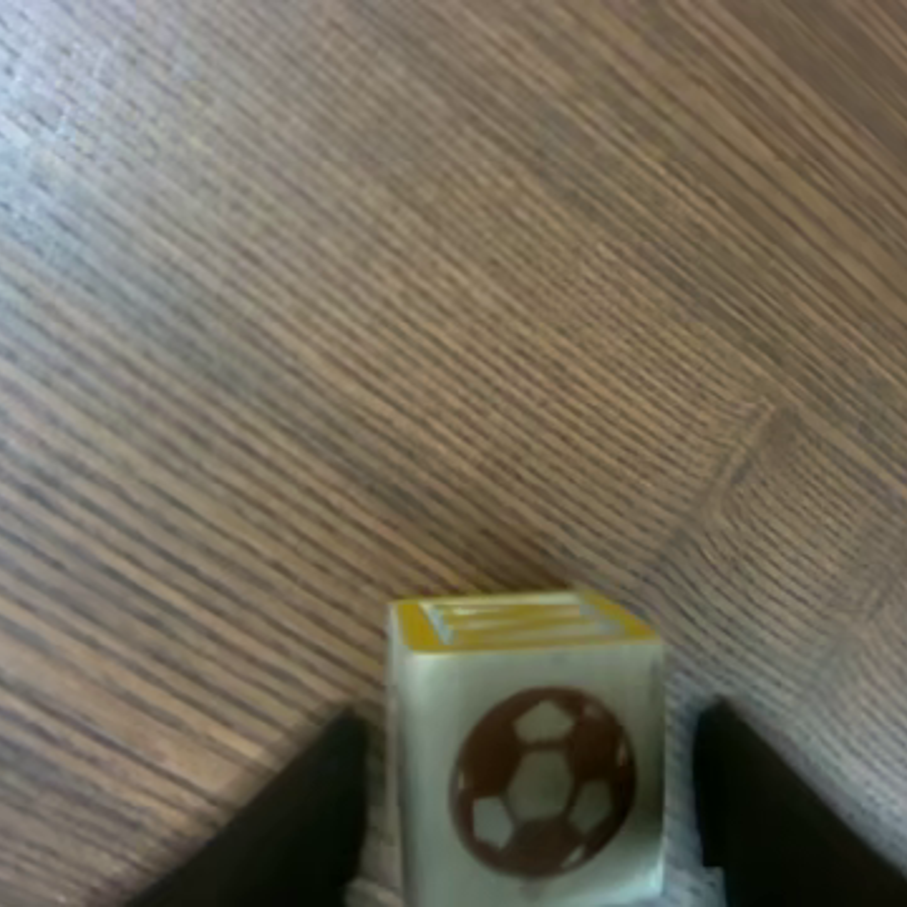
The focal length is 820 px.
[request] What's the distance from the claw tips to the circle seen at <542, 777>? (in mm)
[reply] 6
